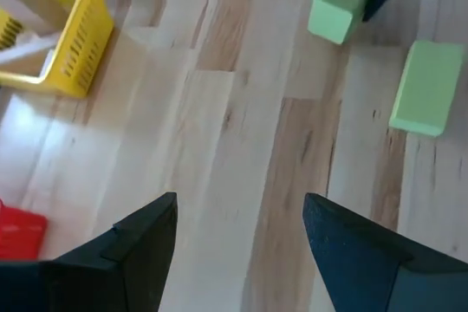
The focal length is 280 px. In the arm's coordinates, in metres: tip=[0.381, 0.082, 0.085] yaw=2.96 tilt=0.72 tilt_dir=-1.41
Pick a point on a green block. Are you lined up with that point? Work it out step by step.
Green block: at (435, 59)
Going straight down, the gripper lands at: (275, 227)
Gap right in the picture ≈ 0.114 m
Gap up in the picture ≈ 0.104 m
Picture right, in the arm's axes = (cos(yaw), sin(yaw)) = (cos(2.96), sin(2.96)) = (-0.984, 0.181)
Picture up, in the arm's axes = (-sin(yaw), cos(yaw)) = (-0.181, -0.984)
Move = gap right × picture right + gap up × picture up = 0.114 × (-0.984, 0.181) + 0.104 × (-0.181, -0.984) = (-0.131, -0.082) m
New position = tip + move = (0.381, 0.082) + (-0.131, -0.082) = (0.250, 0.000) m
Distance to move = √((-0.131)² + (-0.082)²) = 0.155 m
Lined up (within 0.02 m)? 0.155 ≥ 0.02, so no
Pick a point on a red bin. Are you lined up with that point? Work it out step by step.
Red bin: at (15, 228)
Going straight down, the gripper lands at: (275, 227)
Gap right in the picture ≈ -0.197 m
Gap up in the picture ≈ 0.002 m
Picture right, in the arm's axes = (cos(yaw), sin(yaw)) = (cos(2.96), sin(2.96)) = (-0.984, 0.181)
Picture up, in the arm's axes = (-sin(yaw), cos(yaw)) = (-0.181, -0.984)
Move = gap right × picture right + gap up × picture up = -0.197 × (-0.984, 0.181) + 0.002 × (-0.181, -0.984) = (0.193, -0.038) m
New position = tip + move = (0.381, 0.082) + (0.193, -0.038) = (0.574, 0.044) m
Distance to move = √(0.193² + (-0.038)²) = 0.197 m
Lined up (within 0.02 m)? 0.197 ≥ 0.02, so no
